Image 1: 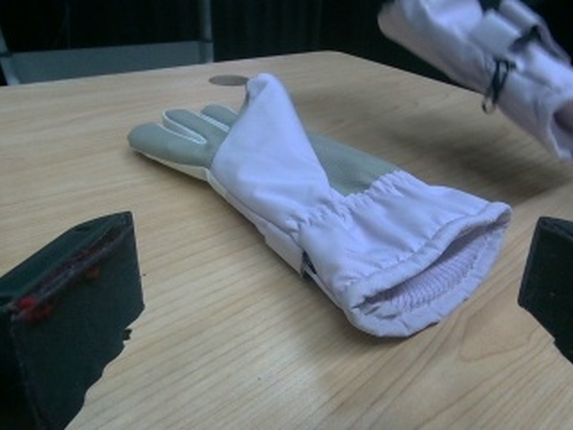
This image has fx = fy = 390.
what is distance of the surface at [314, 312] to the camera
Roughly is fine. Looks like 7 inches.
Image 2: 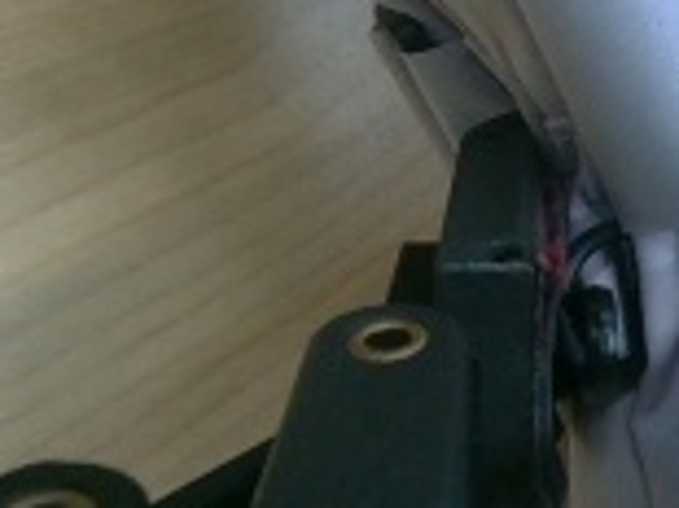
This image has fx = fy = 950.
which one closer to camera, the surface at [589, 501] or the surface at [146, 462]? It looks like the surface at [589, 501] is nearer.
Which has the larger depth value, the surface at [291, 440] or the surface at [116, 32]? The surface at [116, 32] is the farther one.
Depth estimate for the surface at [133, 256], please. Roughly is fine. Somewhere near 7 inches.
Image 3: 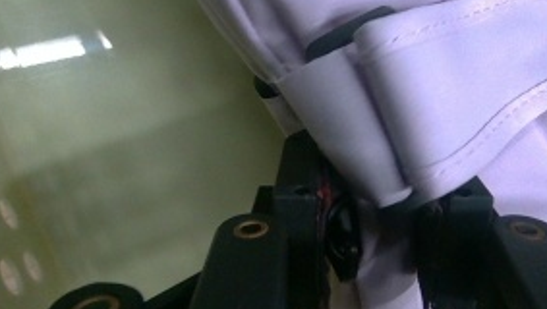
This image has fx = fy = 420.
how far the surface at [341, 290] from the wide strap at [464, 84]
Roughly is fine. I get 2 inches.
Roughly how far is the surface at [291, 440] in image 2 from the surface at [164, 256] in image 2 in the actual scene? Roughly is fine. About 5 inches, straight-line.
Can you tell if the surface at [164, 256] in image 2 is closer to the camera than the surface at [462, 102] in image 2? no
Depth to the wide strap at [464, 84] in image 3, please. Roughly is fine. Roughly 3 inches.
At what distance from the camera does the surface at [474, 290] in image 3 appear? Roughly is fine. Roughly 3 inches.
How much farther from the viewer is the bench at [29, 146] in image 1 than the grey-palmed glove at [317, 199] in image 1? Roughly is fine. About 4 inches further away.
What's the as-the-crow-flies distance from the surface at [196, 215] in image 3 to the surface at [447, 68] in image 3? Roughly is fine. Roughly 5 inches in a straight line.
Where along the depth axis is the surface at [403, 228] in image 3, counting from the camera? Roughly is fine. Looks like 3 inches.
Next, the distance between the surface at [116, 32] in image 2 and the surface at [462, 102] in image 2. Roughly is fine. roughly 4 inches
